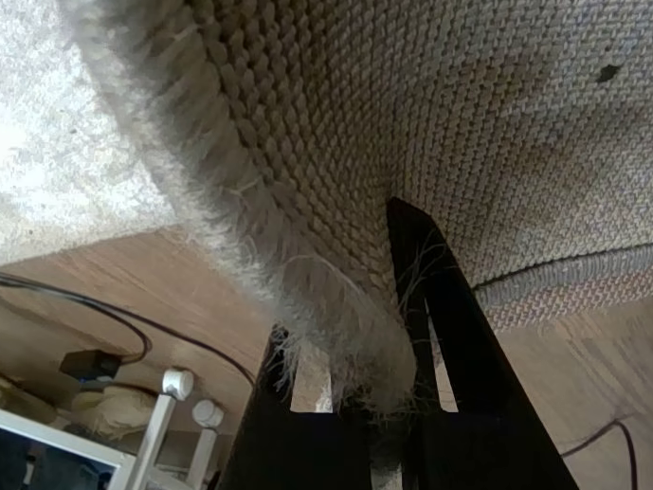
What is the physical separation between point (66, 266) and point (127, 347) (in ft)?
0.873

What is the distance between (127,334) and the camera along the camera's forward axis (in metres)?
0.937

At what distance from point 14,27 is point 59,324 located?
0.690m

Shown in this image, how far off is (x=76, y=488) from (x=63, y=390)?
26.3cm

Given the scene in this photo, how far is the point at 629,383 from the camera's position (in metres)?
0.676

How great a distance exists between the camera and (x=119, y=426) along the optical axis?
120.6 centimetres

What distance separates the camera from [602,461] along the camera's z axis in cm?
91.3

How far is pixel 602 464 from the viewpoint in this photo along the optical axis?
3.046 ft

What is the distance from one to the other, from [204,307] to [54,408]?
3.363ft

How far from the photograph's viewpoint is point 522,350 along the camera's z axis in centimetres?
67.0

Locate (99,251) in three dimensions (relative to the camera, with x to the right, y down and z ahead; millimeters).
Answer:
(-260, 8, 704)

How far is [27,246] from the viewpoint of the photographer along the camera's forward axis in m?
0.708

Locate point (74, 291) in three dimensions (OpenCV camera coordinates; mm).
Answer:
(-344, 64, 834)

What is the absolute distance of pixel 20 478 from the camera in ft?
4.575

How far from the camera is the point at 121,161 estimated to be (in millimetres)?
513

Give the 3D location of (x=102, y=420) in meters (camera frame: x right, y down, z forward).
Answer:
(-0.446, 0.350, 1.216)
